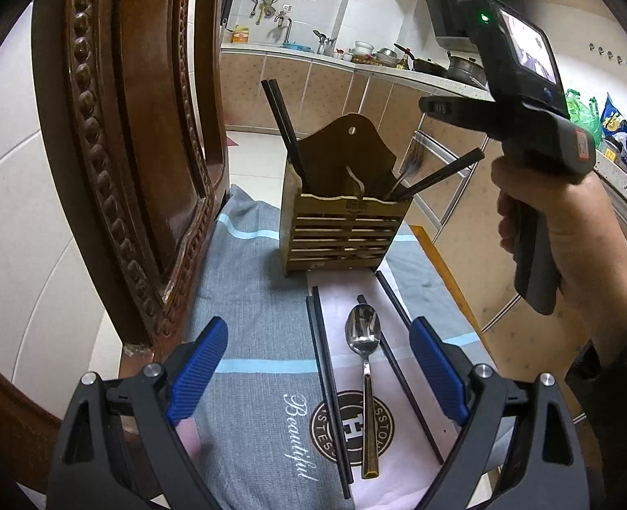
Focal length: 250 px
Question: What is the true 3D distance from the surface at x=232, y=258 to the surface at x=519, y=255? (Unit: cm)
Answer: 32.7 centimetres

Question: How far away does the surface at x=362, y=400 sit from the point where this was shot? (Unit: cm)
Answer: 22.3 centimetres

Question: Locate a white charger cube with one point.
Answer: I don't see the white charger cube anywhere in the frame.

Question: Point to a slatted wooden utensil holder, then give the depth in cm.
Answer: x=342, y=236, 30.5 centimetres

